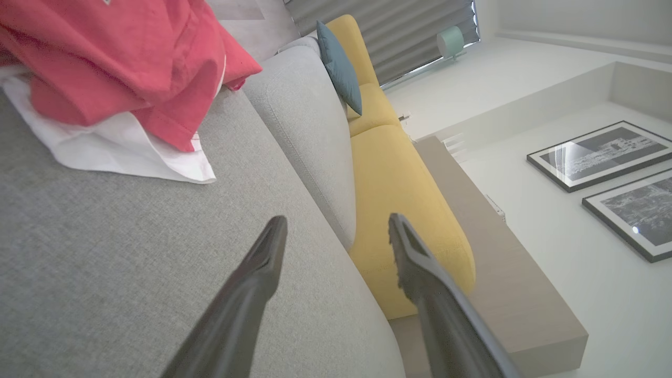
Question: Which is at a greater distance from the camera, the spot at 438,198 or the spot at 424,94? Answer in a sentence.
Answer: My answer is the spot at 424,94.

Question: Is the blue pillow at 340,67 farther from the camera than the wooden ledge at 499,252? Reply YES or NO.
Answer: YES

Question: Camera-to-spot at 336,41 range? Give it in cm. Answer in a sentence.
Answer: The spot at 336,41 sits about 170 cm away.

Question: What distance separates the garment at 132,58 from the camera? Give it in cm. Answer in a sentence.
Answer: Its depth is about 13 cm.

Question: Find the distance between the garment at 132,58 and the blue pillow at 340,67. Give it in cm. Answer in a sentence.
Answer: I'd say 165 cm.

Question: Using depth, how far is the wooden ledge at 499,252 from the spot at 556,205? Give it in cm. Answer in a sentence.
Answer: It's about 67 cm.

